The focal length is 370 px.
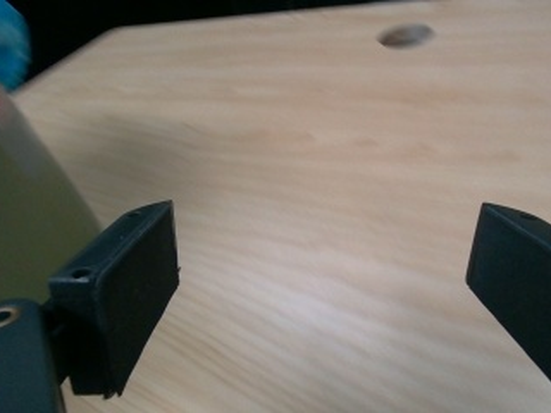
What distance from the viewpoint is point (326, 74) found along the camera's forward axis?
34.5cm

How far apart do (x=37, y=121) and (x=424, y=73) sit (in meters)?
0.463

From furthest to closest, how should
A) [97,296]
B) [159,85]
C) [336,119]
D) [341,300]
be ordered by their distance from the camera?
[159,85], [336,119], [341,300], [97,296]

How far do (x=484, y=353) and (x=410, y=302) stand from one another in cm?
3.6

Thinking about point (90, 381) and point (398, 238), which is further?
point (398, 238)

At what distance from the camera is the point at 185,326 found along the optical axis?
0.656 ft

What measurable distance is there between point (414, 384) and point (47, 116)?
0.519 meters

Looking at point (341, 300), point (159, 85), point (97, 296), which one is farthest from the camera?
point (159, 85)

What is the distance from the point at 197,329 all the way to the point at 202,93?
0.888 feet

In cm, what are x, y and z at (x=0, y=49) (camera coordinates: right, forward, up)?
(-15.2, 20.9, 8.7)

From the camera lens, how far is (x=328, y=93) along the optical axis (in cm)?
32.0

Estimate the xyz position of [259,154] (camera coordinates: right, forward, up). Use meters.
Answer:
(-0.012, 0.288, 0.040)

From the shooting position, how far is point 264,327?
18.6cm

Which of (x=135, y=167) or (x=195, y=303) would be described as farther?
(x=135, y=167)

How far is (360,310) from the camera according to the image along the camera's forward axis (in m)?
0.177

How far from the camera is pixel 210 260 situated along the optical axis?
22.7 centimetres

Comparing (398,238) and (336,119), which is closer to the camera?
(398,238)

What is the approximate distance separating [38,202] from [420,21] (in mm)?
364

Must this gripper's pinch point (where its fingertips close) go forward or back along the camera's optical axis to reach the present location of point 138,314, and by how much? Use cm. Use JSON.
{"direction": "back", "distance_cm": 3.3}

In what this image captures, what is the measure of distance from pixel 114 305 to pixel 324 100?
27.7 centimetres

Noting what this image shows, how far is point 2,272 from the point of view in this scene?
19.4cm

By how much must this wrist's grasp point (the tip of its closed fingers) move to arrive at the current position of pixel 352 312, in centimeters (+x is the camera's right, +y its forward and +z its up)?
(2.5, 6.5, -4.2)

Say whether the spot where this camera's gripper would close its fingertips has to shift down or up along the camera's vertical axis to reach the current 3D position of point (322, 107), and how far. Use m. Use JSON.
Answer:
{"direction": "up", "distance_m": 0.090}

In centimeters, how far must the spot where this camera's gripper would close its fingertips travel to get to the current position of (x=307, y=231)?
10.8

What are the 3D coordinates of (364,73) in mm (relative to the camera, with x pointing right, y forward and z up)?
(78, 327, 118)

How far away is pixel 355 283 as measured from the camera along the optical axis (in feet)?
0.615

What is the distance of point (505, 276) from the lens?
84 mm
